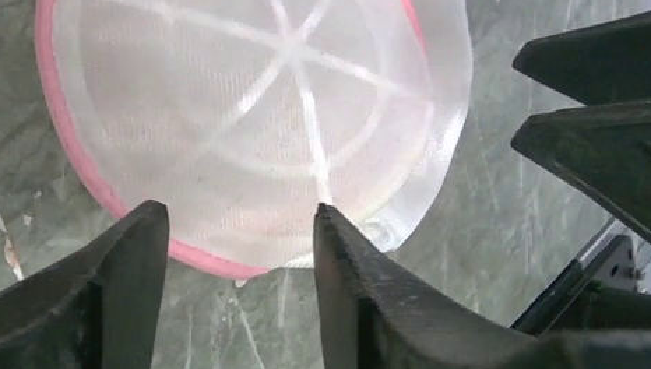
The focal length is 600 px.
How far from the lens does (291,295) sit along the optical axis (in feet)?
0.93

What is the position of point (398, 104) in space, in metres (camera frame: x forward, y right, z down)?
(0.238, 0.028, -0.032)

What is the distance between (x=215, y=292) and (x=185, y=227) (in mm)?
61

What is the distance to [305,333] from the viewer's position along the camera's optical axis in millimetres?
290

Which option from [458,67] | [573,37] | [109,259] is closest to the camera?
[109,259]

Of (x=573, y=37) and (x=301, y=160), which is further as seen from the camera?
(x=573, y=37)

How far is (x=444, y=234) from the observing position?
0.37 metres

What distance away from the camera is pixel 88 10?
17.6 cm

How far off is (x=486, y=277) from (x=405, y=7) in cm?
21.0

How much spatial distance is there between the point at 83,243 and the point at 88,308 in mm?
131

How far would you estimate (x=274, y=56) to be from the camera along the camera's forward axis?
201 mm

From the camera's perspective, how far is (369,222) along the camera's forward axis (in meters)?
0.25

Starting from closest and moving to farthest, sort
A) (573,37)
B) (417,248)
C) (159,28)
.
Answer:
(159,28) → (573,37) → (417,248)

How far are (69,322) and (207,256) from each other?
12.8 cm

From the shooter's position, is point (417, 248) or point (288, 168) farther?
point (417, 248)

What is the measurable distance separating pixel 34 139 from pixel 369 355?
0.511 feet

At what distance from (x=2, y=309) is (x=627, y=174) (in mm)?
178

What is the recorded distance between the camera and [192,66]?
0.19 metres

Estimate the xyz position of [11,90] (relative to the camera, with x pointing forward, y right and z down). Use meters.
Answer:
(0.189, -0.104, -0.031)

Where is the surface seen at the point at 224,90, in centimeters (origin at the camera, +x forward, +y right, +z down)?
(19.2, -3.3, -3.1)

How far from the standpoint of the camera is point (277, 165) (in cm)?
20.8

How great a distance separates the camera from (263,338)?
27.1 centimetres

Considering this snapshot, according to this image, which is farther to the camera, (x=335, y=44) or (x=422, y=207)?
(x=422, y=207)
